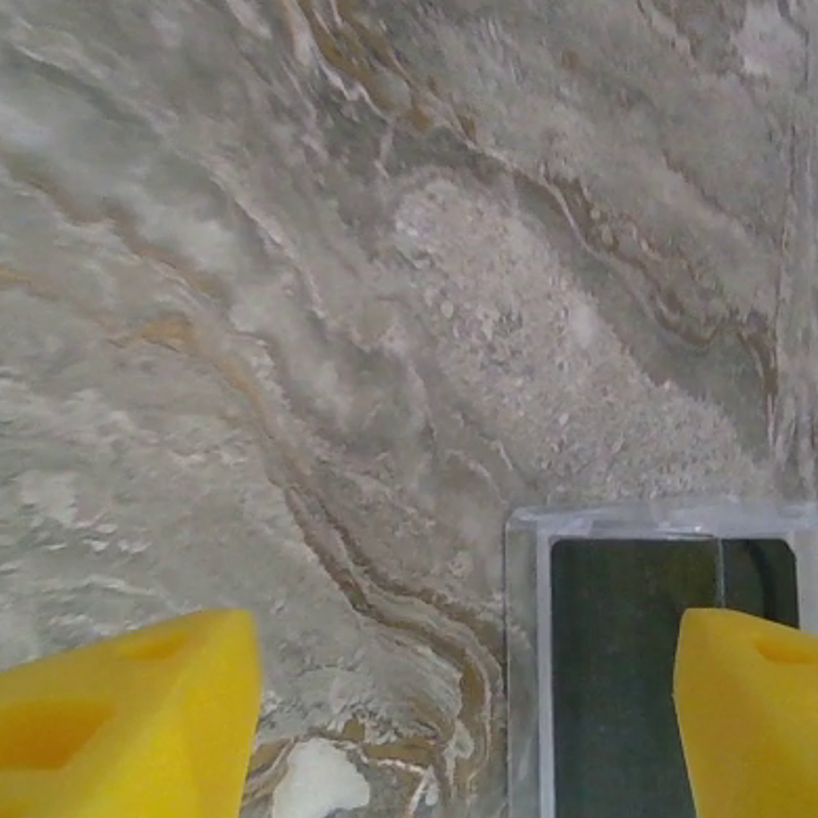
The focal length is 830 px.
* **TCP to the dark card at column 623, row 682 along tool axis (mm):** 71
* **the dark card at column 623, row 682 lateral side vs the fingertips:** right
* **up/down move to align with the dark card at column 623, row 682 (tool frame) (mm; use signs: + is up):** -83
